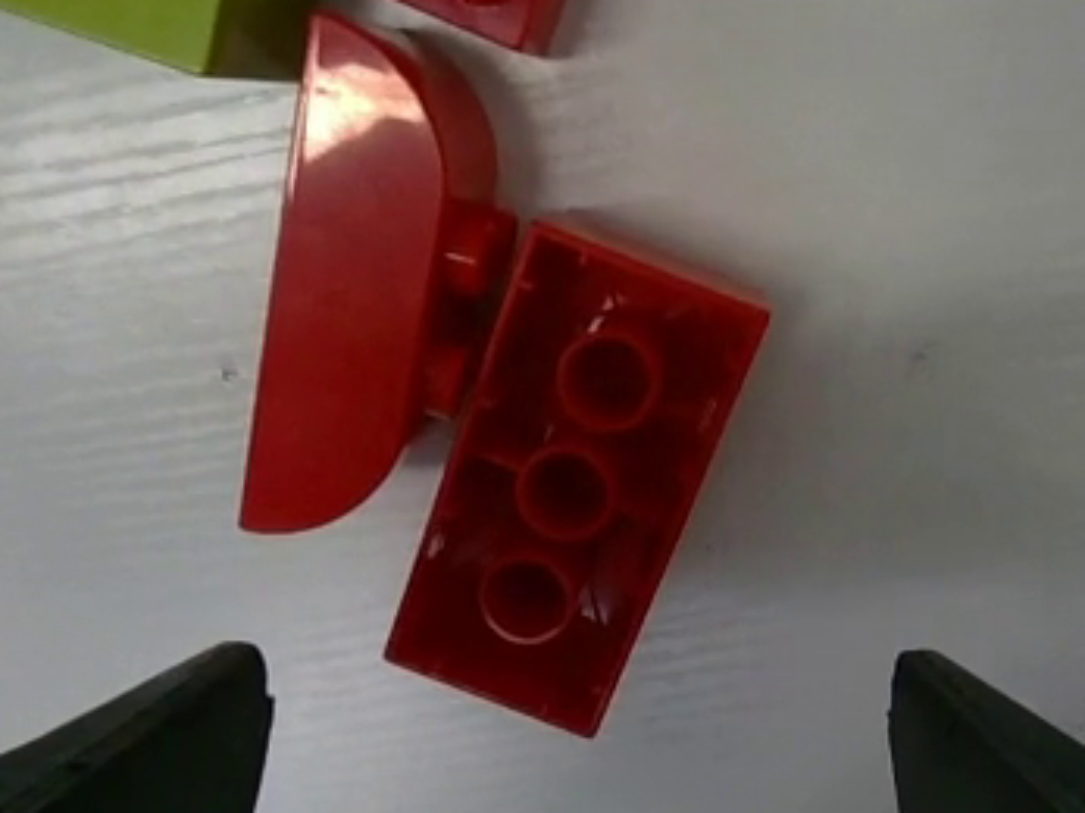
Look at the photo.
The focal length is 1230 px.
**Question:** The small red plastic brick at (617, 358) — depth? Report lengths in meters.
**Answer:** 0.156 meters

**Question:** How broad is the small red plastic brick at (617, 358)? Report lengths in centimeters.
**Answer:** 3.1 centimeters

